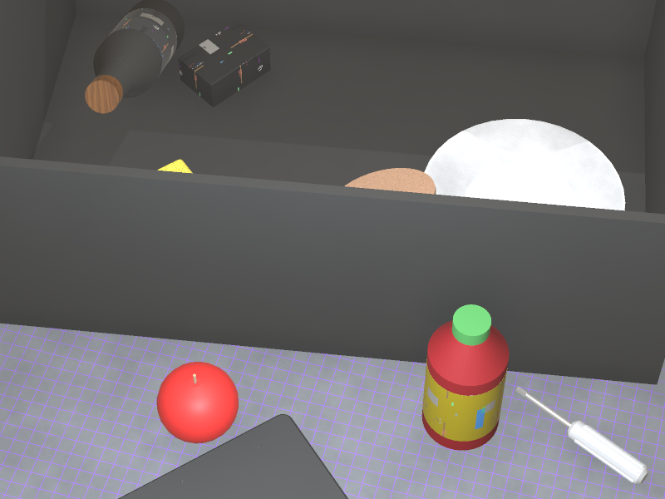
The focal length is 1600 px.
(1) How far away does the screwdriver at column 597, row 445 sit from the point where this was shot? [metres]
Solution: Around 1.32 m.
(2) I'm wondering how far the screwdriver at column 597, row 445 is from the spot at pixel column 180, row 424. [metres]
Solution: I'd say 0.34 m.
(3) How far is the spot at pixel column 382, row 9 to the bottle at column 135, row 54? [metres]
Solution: roughly 0.28 m
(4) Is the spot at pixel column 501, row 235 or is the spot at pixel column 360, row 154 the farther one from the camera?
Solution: That's the spot at pixel column 360, row 154.
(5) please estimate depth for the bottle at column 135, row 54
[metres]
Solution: About 1.45 m.
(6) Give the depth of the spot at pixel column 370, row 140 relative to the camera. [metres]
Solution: Estimated at 1.55 m.
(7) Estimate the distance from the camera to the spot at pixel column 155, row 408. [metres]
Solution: 1.36 m.
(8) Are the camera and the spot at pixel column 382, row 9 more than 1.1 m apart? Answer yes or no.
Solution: yes
